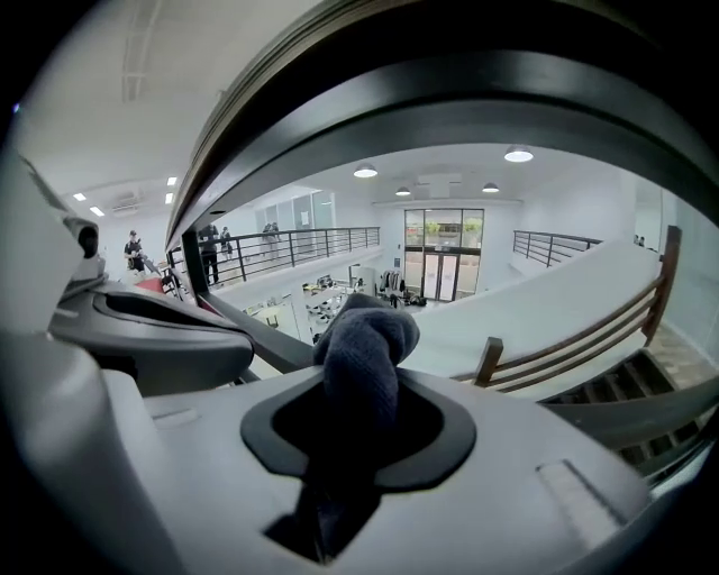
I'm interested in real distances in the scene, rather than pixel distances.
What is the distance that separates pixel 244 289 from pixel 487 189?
21.978 ft

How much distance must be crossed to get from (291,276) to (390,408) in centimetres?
381.8

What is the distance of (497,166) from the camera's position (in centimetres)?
372.1

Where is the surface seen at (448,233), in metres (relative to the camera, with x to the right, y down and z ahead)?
(3.648, -2.134, 6.645)

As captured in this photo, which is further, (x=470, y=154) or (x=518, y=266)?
(x=518, y=266)

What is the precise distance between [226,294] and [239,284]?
321 mm

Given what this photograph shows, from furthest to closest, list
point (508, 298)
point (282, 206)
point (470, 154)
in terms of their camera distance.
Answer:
point (282, 206), point (470, 154), point (508, 298)

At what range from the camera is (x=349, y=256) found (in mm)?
5497

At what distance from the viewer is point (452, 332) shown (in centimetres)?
153.1

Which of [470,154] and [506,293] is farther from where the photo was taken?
[470,154]

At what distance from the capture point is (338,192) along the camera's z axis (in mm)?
5015

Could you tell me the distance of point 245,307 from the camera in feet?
8.927

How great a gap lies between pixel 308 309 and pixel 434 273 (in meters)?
5.687

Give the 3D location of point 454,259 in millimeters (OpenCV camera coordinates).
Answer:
(3968, -1000, 6841)

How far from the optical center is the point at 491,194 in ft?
16.339

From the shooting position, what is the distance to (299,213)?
5802 millimetres

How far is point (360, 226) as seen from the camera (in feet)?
21.642
